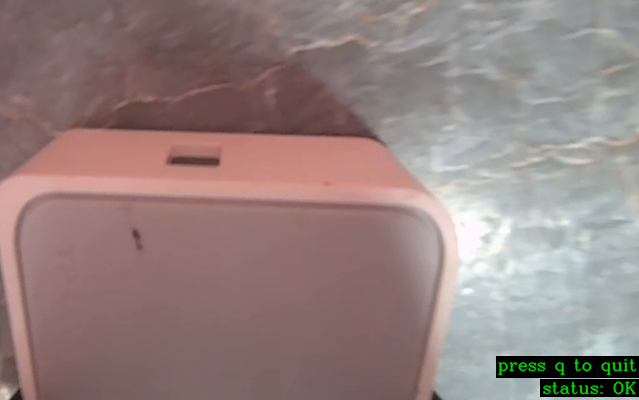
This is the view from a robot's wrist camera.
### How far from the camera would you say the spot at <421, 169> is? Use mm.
The image puts the spot at <421, 169> at a depth of 90 mm.

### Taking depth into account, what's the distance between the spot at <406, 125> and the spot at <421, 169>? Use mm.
The estimated distance from the spot at <421, 169> to the spot at <406, 125> is 9 mm.

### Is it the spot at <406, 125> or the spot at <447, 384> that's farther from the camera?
In terms of distance to the camera, between the spot at <406, 125> and the spot at <447, 384> the larger belongs to the spot at <447, 384>.

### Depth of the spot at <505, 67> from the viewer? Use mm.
The spot at <505, 67> sits 85 mm from the camera.

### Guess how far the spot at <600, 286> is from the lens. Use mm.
From the lens, the spot at <600, 286> is about 108 mm away.

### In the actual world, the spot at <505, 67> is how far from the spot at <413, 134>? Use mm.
The Euclidean distance from the spot at <505, 67> to the spot at <413, 134> measures 19 mm.

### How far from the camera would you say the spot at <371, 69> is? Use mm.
Seen from the camera, the spot at <371, 69> lies at a depth of 80 mm.

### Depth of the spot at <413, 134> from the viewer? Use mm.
The distance between the camera and the spot at <413, 134> comes out to 87 mm.

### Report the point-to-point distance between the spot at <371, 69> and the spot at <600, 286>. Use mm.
The spot at <371, 69> and the spot at <600, 286> sit about 67 mm from each other.

